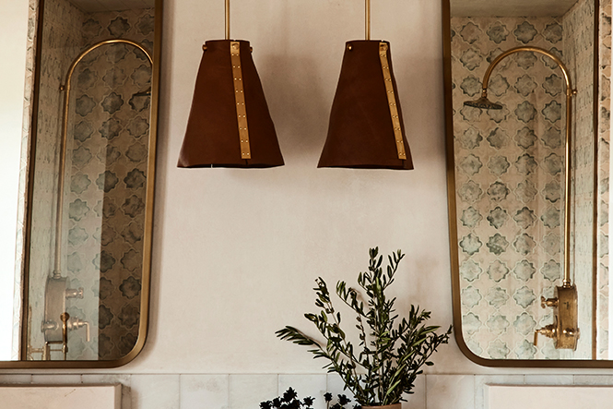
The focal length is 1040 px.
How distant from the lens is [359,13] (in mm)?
2029

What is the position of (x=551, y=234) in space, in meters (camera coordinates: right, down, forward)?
(0.46, 0.06, 1.95)

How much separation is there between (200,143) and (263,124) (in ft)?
0.40

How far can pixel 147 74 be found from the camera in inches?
78.9

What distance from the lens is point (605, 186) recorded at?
6.37 feet

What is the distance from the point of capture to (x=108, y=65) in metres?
1.99

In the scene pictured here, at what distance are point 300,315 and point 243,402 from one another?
0.20 metres

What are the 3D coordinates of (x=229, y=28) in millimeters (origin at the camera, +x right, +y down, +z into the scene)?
(-149, -337, 2006)

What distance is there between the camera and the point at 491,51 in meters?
1.98

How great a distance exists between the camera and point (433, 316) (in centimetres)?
199

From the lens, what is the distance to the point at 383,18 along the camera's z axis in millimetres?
2025

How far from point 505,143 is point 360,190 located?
0.94ft

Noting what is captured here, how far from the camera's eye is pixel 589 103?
196cm

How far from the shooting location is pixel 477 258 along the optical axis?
1.97m

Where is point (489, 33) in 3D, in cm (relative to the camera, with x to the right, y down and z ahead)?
(35, -32, 198)

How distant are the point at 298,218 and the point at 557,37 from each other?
60cm

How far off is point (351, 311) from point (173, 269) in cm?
35

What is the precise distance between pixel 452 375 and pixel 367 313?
0.20 metres
